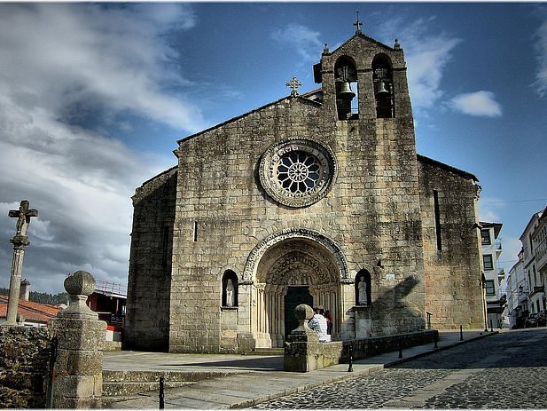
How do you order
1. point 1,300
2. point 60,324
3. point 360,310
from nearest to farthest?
point 60,324, point 360,310, point 1,300

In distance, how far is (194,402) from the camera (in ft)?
22.3

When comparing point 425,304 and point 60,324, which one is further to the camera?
point 425,304

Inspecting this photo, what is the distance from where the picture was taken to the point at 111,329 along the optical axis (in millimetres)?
22653

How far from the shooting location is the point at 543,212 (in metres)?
45.3

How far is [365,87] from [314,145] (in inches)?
120

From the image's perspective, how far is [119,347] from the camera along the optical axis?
19849 mm

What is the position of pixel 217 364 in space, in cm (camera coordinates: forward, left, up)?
(1301, 141, -401)

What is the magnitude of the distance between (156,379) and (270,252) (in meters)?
8.87

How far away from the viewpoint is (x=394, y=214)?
18162 millimetres

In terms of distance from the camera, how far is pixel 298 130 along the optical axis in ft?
64.1

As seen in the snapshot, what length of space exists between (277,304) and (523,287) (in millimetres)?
56415

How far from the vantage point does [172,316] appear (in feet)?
60.7

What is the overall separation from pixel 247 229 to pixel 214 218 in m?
1.34

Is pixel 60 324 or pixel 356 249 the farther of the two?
pixel 356 249

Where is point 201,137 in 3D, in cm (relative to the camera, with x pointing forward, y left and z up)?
(2006, 280, 266)

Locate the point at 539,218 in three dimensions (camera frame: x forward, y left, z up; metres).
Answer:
(45.58, -23.67, -1.18)

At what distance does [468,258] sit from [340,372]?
33.8 feet

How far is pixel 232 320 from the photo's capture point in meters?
18.1

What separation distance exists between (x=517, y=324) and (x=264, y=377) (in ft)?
116

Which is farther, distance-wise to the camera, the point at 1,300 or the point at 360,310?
the point at 1,300

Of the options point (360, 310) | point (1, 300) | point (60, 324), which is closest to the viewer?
point (60, 324)

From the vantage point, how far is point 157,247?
20622mm
